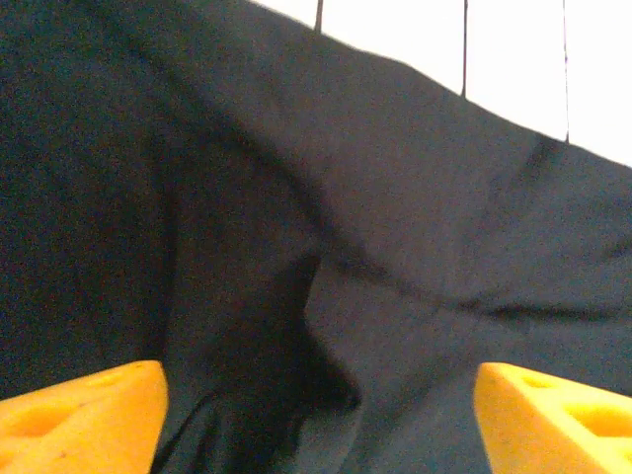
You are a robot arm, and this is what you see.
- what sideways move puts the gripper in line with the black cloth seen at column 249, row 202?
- Around 30 millimetres to the left.
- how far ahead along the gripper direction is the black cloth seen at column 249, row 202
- About 87 millimetres.
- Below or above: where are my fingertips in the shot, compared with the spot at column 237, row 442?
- In the shot, the fingertips are above the spot at column 237, row 442.
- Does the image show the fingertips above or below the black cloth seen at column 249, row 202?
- In the image, the fingertips are below the black cloth seen at column 249, row 202.
